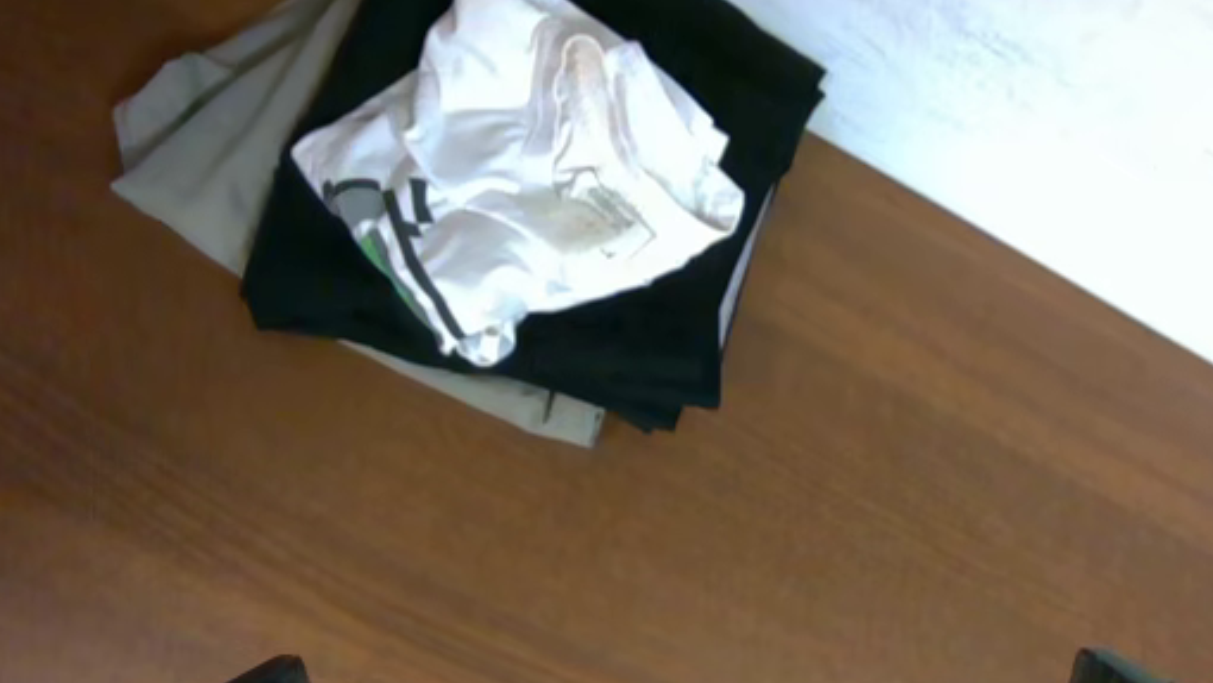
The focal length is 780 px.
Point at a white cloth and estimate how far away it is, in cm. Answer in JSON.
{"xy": [522, 182], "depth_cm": 41.3}
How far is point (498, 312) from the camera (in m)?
0.378
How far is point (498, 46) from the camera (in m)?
0.411
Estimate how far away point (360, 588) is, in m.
0.405
